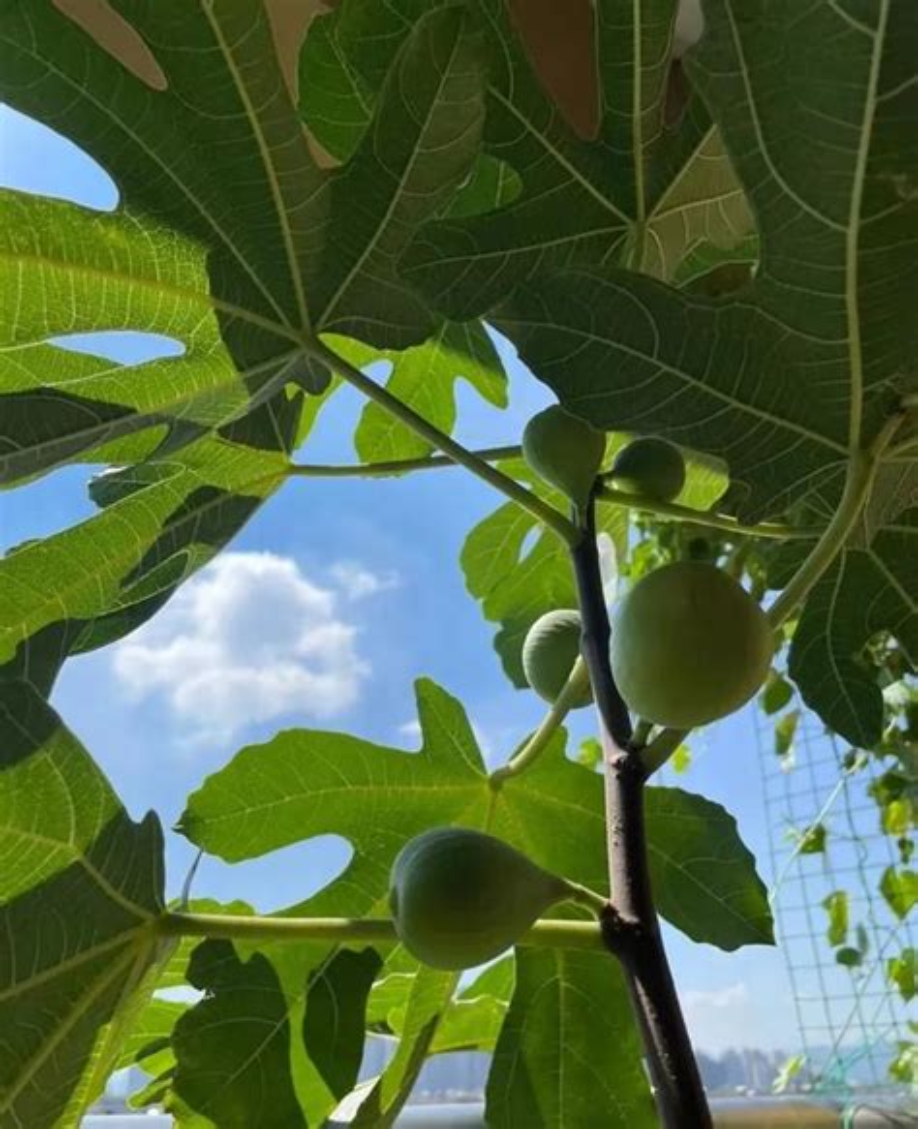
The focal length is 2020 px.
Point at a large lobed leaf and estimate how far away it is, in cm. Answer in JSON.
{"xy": [518, 816], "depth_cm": 68.4}
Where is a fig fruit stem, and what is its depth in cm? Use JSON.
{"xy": [630, 868], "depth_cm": 52.7}
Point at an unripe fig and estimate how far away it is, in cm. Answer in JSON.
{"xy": [465, 897], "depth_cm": 51.3}
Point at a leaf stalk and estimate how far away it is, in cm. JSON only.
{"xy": [365, 930], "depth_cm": 56.4}
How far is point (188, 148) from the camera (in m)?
0.59
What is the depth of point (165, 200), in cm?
59.6
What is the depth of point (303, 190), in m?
0.60
